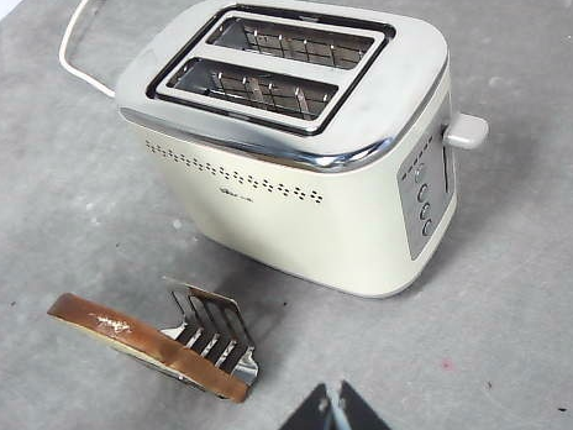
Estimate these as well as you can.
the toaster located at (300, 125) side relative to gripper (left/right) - left
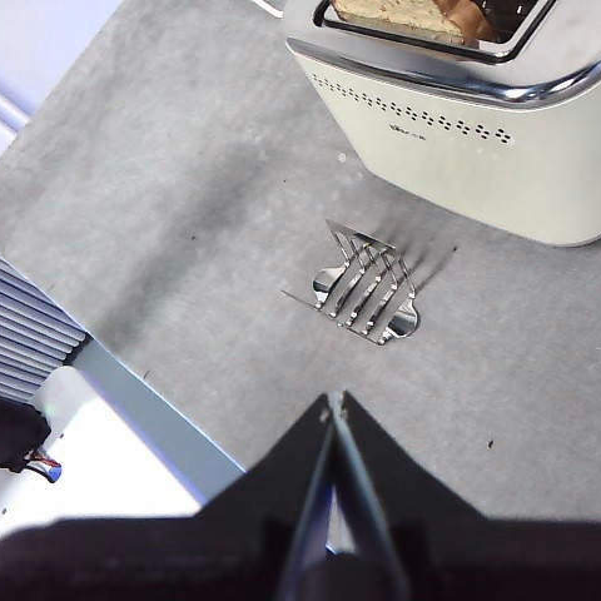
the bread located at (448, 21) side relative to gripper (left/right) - right
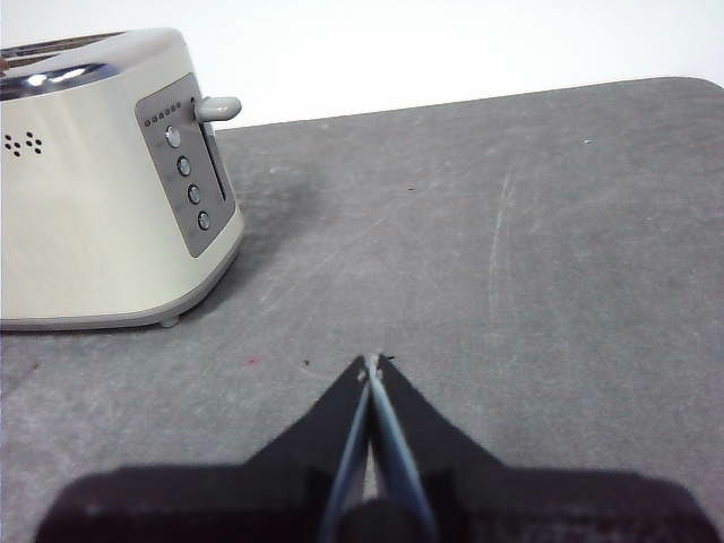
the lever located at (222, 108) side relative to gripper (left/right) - left
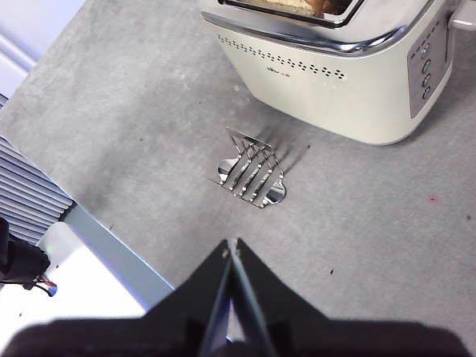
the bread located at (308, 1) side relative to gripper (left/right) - right
